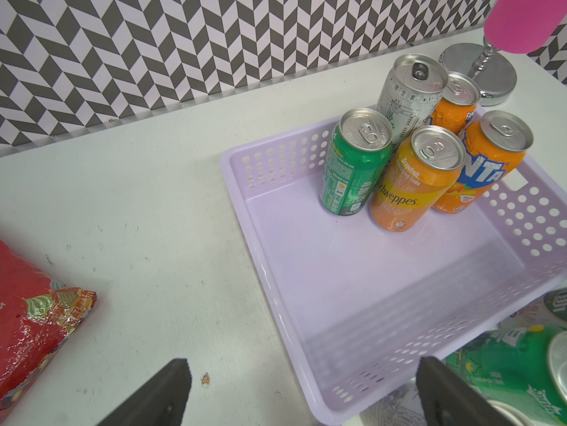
- Quick sanity check: point <352, 190> more than 10 cm out from the camera?
- Yes.
- From where this photo was taken, how far away is point <382, 303> (centimeters)?
- 27.6 cm.
- the depth at point <137, 64> (centimeters)?
- 37.7 cm.
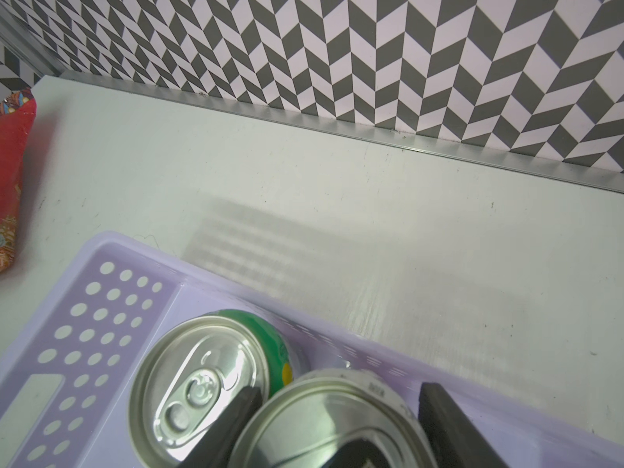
- Quick sanity check: point <403, 188> more than 10 cm out from the camera?
- Yes.
- From where this photo was taken, how far away is point <208, 326> (centimeters)?
- 11.7 cm.
- the depth at point <600, 236> (centimeters)?
- 21.5 cm.
